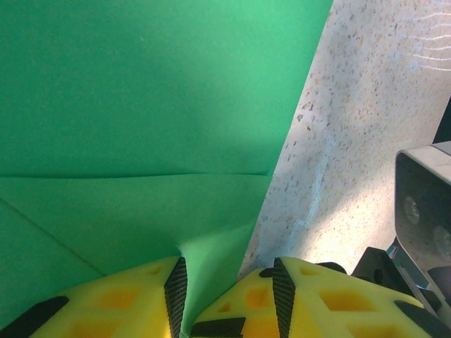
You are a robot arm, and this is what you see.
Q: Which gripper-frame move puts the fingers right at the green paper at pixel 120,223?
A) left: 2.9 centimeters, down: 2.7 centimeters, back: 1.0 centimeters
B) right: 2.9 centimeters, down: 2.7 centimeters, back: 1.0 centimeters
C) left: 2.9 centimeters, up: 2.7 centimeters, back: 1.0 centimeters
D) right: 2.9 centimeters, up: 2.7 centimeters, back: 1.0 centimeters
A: C
